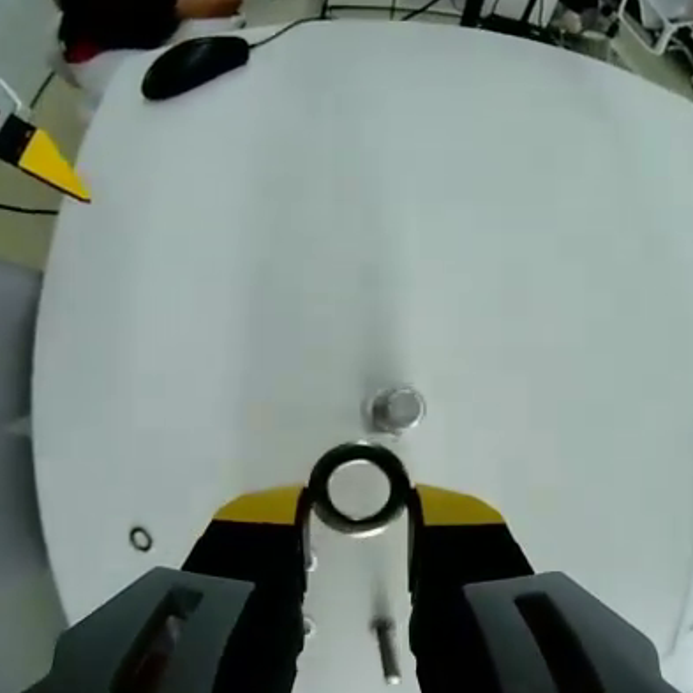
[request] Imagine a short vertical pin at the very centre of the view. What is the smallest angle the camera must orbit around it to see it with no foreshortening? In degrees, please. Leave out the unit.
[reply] 80
